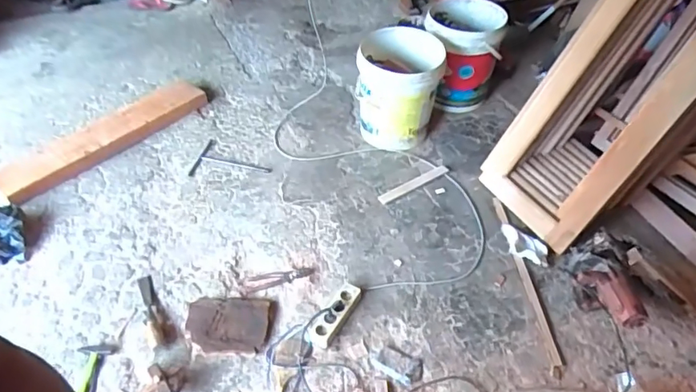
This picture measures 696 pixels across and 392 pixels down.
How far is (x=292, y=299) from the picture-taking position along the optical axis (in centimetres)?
156.1

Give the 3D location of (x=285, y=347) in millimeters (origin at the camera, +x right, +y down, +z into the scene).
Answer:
(-170, 413, 1443)

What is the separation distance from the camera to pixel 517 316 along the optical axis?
4.992 ft

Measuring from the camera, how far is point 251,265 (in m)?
1.653

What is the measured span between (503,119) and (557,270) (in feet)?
2.666

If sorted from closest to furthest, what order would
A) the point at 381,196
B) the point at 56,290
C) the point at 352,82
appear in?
the point at 56,290 → the point at 381,196 → the point at 352,82

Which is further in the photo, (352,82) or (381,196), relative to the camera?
(352,82)

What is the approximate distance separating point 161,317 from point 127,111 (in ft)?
2.989

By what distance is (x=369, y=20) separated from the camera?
2.510m

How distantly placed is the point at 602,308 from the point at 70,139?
6.026 ft

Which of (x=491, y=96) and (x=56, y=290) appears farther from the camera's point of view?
(x=491, y=96)

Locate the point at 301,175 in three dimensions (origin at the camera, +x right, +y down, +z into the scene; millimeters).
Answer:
(-165, -73, 1894)

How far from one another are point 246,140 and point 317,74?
51.7 cm

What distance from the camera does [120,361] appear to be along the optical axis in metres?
1.433

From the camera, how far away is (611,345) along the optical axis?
4.786ft

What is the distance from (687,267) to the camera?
63.43 inches

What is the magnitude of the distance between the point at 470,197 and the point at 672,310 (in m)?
0.705

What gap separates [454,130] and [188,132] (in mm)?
1052

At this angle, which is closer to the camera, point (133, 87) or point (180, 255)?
point (180, 255)

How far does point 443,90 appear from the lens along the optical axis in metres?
2.153

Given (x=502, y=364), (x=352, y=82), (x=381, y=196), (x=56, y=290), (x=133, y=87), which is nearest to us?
(x=502, y=364)

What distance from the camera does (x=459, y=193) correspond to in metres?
1.877

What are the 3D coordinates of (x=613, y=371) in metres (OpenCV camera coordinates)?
(0.716, 0.473, 1.426)
